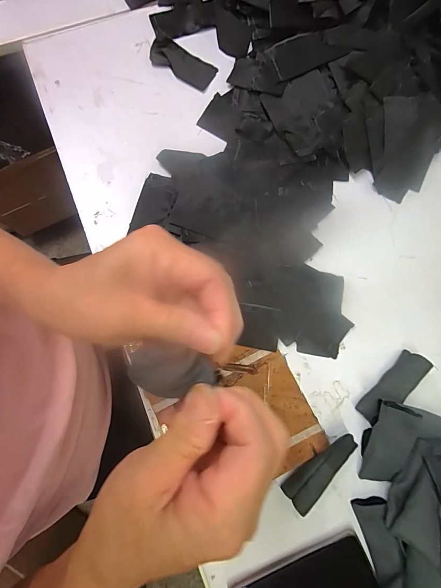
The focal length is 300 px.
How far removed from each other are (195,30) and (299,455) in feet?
2.214

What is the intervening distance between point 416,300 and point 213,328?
1.356 feet

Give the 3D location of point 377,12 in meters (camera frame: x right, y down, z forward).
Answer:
(0.248, -0.462, 0.512)

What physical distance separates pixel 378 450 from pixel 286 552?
161 mm

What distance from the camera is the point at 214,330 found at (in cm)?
15.3

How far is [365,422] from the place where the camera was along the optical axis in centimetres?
42.6

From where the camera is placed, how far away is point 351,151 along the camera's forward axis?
465 mm

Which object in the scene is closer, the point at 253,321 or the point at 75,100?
the point at 253,321

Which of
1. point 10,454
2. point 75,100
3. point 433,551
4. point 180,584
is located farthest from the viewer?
point 180,584

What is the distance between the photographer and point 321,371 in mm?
429

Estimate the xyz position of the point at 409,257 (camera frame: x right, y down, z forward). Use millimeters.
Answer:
(266, -57, 480)

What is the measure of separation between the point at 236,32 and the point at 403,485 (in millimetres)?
671

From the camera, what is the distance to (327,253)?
0.455 m

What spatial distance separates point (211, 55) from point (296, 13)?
146 millimetres

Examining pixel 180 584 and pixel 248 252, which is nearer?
pixel 248 252

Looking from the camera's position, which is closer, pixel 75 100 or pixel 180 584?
pixel 75 100

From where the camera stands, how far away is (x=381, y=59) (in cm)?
45.3

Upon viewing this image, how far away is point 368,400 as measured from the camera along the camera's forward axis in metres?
0.413

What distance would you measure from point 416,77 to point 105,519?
2.107 ft

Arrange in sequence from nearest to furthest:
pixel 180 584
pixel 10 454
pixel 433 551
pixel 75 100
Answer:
pixel 10 454 < pixel 433 551 < pixel 75 100 < pixel 180 584

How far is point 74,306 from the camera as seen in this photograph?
146 millimetres

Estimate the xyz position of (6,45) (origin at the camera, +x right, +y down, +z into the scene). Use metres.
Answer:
(-0.376, -0.434, 0.462)

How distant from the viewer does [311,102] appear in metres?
0.460
